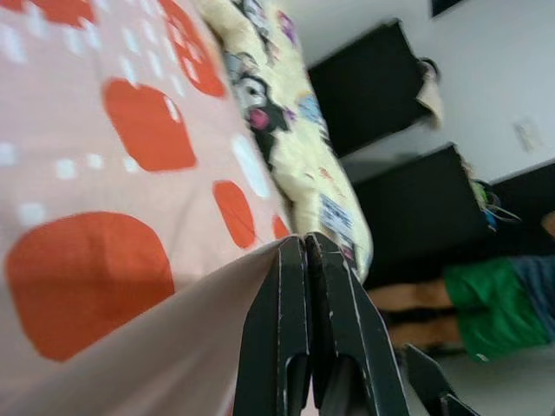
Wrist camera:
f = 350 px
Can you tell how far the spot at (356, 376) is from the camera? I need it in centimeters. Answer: 6.3
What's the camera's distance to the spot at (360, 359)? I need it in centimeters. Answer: 6.4
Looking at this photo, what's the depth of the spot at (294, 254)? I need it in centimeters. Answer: 9.2
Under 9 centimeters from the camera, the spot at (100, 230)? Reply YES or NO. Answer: NO
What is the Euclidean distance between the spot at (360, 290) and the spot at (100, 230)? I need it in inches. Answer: 6.9
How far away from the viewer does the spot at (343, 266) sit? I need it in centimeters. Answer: 8.7
